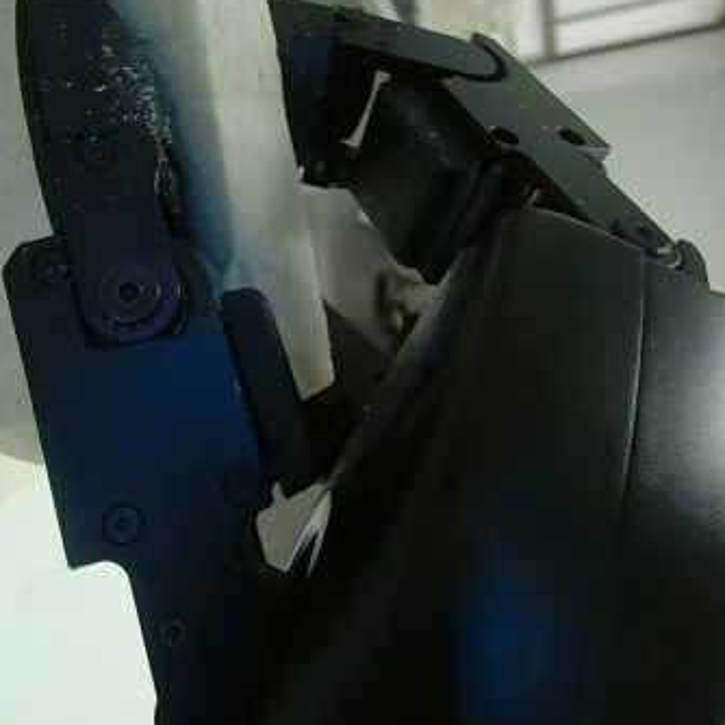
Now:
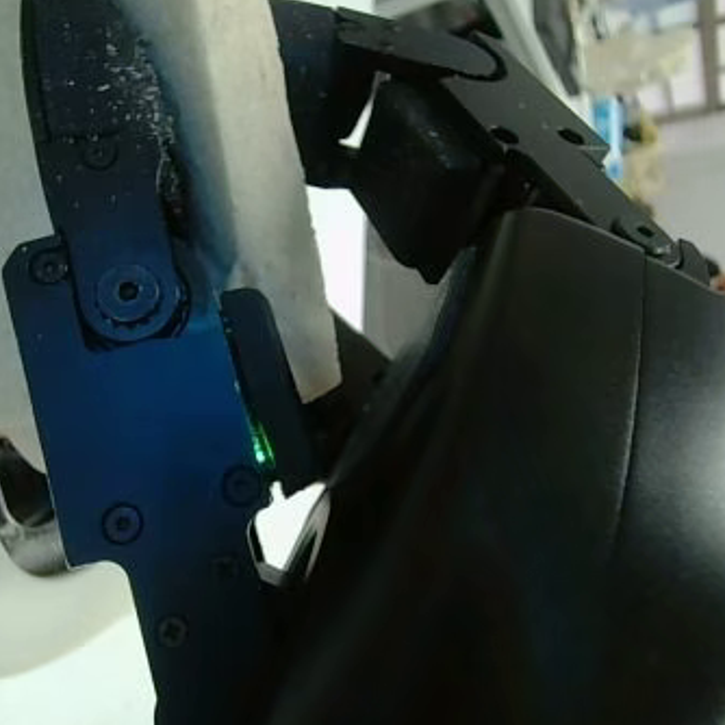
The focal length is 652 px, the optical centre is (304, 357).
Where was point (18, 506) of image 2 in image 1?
out of view
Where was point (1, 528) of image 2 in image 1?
out of view
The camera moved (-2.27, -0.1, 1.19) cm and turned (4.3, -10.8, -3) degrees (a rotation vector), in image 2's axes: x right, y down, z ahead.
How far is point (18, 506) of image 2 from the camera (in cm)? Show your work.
Match in image 1: out of view, so can't triangulate
Depth ~ 12.4 cm
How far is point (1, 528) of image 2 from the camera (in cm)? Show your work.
Match in image 1: out of view, so can't triangulate
Depth ~ 12.1 cm
